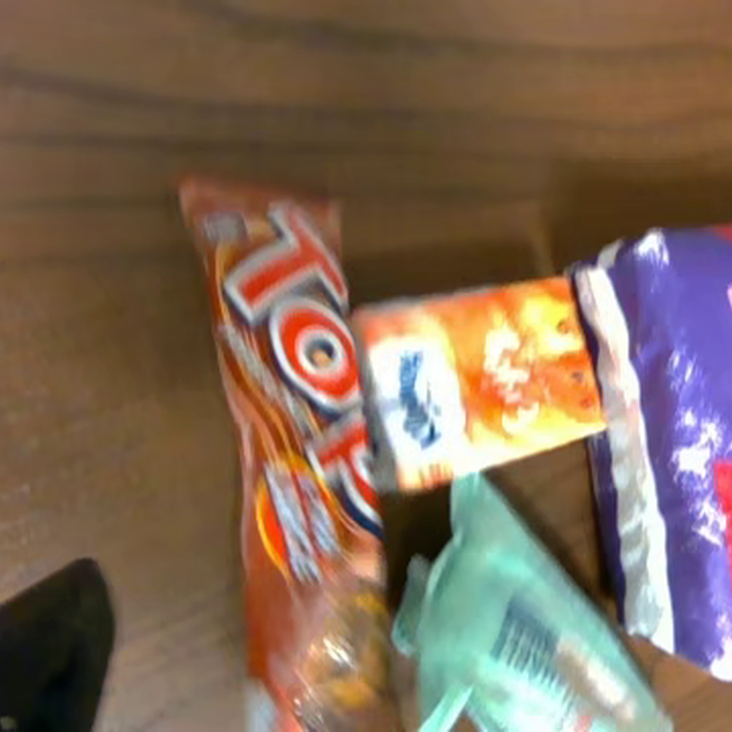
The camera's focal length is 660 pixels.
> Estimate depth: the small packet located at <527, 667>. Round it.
approx. 18 centimeters
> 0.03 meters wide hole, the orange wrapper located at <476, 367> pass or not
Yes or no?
no
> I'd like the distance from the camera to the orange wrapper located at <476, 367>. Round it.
approx. 19 centimeters
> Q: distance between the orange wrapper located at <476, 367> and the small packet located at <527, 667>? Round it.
approx. 8 centimeters
